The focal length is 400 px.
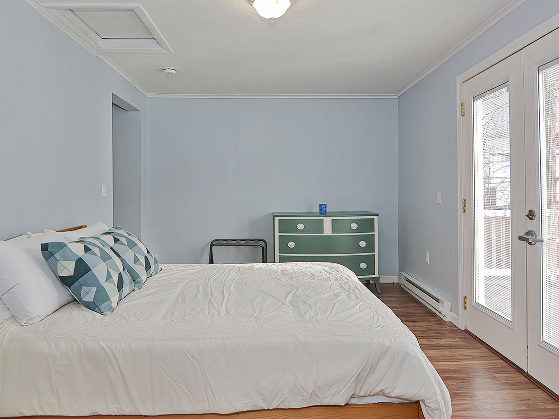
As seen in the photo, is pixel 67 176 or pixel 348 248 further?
pixel 348 248

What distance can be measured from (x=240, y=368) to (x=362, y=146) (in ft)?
13.2

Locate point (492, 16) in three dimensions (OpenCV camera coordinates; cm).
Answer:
(150, -137, 281)

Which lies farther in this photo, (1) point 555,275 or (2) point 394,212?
(2) point 394,212

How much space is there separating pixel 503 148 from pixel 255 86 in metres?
2.83

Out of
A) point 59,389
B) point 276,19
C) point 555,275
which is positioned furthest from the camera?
point 276,19

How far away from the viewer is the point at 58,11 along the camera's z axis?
2.58 m

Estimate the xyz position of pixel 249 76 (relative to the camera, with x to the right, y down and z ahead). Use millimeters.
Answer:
(-331, -1456, 4302)

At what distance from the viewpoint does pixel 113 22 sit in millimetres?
2883

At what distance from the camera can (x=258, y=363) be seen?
172cm

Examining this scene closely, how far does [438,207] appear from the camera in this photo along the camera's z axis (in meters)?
4.05

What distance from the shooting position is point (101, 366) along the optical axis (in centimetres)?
168

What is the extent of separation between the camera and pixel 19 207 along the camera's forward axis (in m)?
2.36

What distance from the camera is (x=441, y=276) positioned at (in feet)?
13.2

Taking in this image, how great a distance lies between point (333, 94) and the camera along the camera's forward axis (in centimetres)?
511

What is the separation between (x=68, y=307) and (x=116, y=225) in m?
3.04

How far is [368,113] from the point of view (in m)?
5.23

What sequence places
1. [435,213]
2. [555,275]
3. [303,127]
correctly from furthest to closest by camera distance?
[303,127]
[435,213]
[555,275]

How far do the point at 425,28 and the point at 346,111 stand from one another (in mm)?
2194

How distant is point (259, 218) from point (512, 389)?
131 inches

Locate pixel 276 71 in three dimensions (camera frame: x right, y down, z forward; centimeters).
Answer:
(-4, -145, 412)

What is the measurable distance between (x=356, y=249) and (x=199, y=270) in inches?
91.1

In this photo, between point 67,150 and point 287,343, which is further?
point 67,150
